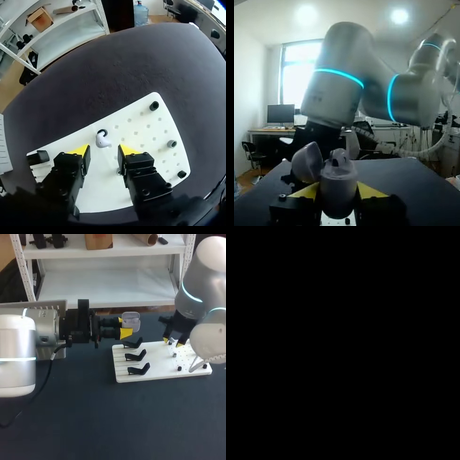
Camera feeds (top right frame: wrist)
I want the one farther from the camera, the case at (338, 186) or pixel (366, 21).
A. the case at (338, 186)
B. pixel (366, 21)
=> B. pixel (366, 21)
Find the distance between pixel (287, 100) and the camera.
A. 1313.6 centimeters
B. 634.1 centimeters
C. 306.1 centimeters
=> C. 306.1 centimeters
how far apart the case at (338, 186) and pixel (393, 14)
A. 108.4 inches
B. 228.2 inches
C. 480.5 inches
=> A. 108.4 inches
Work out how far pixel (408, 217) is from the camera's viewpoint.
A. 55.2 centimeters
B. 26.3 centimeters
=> B. 26.3 centimeters
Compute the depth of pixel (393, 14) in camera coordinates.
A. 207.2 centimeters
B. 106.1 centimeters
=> A. 207.2 centimeters
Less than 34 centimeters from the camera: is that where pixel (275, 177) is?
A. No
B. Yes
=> A. No
